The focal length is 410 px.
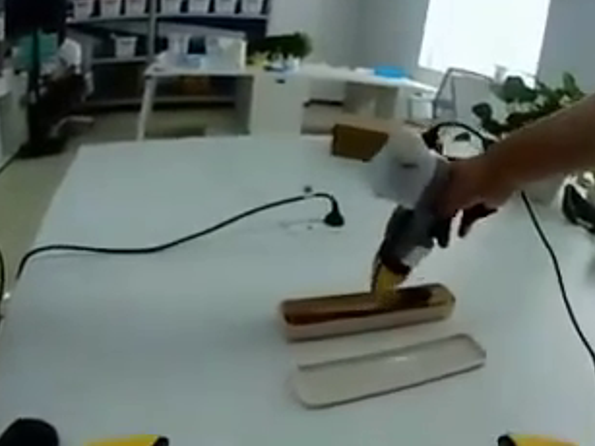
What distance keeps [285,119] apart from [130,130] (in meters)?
2.11

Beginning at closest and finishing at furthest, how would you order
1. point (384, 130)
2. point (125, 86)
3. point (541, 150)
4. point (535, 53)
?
point (541, 150), point (384, 130), point (535, 53), point (125, 86)

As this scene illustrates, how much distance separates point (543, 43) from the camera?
2.56m

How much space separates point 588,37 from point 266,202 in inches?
109.74

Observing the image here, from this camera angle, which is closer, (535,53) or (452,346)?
(452,346)

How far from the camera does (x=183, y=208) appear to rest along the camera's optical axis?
74.5cm

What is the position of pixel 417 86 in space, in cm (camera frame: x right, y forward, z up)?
(106.8, 349.7, 127.0)

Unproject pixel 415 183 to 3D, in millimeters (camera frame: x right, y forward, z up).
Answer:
(116, 392, 40)

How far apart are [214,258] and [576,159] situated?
19.42 inches

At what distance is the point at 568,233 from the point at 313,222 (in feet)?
2.00

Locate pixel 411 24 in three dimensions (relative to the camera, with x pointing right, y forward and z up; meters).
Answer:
(1.316, 4.439, 2.449)

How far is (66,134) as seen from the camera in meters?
4.04

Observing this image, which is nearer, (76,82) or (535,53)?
(535,53)

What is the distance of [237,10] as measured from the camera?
16.803 ft

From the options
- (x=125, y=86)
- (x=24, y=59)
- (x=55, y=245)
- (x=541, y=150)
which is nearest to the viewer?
(x=541, y=150)

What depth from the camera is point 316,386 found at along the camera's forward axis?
0.40 meters

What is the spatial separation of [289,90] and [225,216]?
2571 mm

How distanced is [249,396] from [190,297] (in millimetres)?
178

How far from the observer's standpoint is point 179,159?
0.99 metres

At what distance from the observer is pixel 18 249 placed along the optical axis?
2.05 metres

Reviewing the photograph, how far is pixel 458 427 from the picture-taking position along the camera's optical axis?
350 mm

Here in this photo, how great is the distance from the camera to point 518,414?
1.187 feet

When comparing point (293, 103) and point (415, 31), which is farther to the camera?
point (415, 31)
